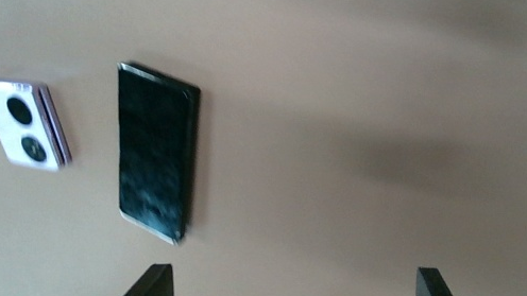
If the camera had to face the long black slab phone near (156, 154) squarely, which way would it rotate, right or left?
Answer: Left.
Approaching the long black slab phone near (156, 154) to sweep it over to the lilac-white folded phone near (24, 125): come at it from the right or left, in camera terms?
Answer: Right.
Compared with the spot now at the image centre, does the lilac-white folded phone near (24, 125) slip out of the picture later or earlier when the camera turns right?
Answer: Earlier.
